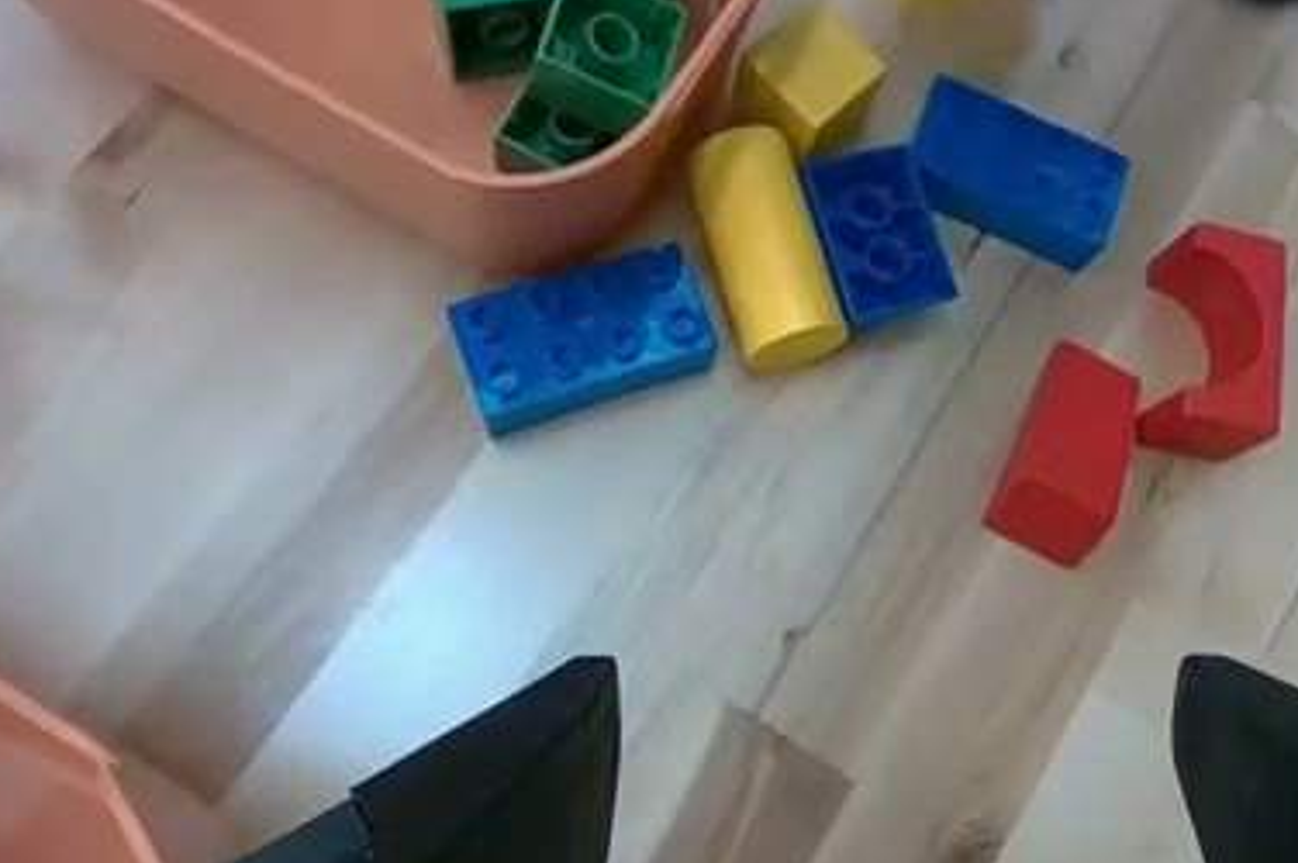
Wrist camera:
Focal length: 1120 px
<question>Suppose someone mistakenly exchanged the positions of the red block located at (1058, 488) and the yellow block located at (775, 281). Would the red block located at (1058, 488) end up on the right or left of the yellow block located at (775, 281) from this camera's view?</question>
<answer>left</answer>
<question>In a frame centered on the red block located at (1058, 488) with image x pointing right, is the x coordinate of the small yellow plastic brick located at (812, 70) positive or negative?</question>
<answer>negative</answer>
